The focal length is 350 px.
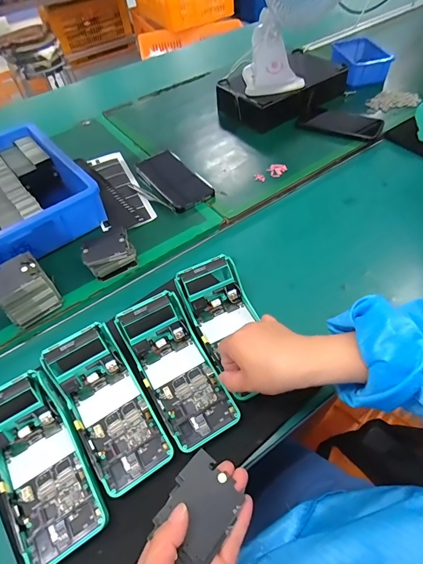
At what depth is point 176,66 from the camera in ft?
7.456

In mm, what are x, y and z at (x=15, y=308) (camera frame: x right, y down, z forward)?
(-251, 35, 449)

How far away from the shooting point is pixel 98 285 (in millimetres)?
506

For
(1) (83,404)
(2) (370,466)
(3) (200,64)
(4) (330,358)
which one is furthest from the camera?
(3) (200,64)

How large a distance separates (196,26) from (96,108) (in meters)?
0.940

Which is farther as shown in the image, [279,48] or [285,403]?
[279,48]

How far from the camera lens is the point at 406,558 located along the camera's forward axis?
0.625ft

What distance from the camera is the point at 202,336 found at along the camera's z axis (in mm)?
425

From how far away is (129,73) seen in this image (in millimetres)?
2400

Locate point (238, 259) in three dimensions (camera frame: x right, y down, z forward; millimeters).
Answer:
(48, -39, 610)

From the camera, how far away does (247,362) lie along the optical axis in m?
0.324

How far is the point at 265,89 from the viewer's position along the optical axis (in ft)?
2.275

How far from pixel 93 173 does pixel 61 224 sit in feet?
0.605

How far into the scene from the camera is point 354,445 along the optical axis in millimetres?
583

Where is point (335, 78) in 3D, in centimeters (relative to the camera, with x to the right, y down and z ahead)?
(26.5, -43.1, 74.5)

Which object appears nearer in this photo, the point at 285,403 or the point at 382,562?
the point at 382,562

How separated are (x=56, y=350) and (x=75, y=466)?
120 millimetres

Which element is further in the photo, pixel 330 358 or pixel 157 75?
pixel 157 75

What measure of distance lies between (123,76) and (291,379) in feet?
8.753

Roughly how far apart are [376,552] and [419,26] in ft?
4.944

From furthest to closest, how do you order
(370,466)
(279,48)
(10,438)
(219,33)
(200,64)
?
(200,64)
(219,33)
(279,48)
(370,466)
(10,438)

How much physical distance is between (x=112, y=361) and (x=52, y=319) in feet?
0.475

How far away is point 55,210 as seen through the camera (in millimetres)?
515
